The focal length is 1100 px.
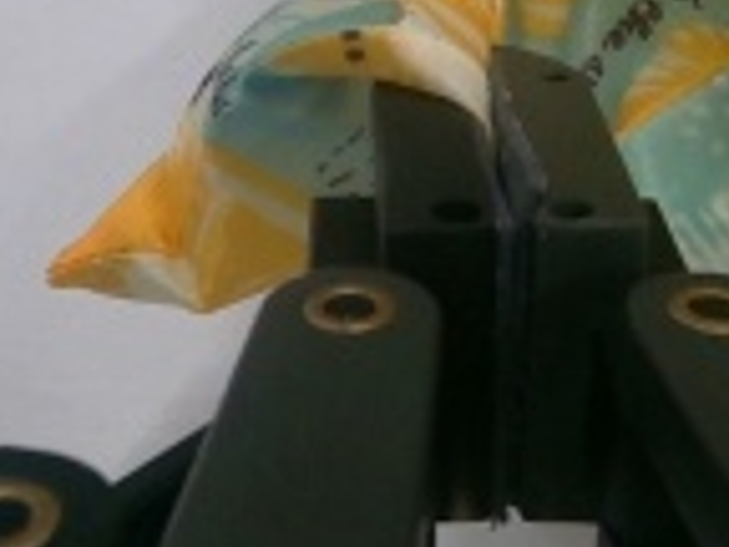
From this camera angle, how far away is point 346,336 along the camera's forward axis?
0.076 metres

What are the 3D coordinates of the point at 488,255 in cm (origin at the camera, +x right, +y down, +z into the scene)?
(1.0, -0.2, 8.6)

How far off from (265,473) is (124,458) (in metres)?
0.116

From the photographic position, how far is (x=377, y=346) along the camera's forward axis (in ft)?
0.244

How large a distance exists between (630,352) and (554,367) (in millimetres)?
11

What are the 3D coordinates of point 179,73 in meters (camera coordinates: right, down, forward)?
(-0.035, -0.038, 0.208)

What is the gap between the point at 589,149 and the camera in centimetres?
9.3

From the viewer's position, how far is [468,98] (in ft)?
0.345

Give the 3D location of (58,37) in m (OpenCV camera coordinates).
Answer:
(-0.058, -0.045, 0.208)

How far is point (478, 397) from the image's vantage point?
0.090 meters

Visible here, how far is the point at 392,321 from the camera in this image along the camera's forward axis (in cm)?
7.7

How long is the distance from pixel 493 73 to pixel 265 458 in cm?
6.0

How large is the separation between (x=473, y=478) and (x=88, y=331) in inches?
4.18

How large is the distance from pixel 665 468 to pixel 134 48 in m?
0.163

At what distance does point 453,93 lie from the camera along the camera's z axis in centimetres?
10.6

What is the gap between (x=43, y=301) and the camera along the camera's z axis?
18.5 centimetres

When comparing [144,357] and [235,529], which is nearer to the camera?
[235,529]

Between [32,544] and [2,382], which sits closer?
[32,544]

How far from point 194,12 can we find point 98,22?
0.73 inches

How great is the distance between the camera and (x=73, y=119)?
0.658ft

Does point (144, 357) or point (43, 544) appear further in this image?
point (144, 357)
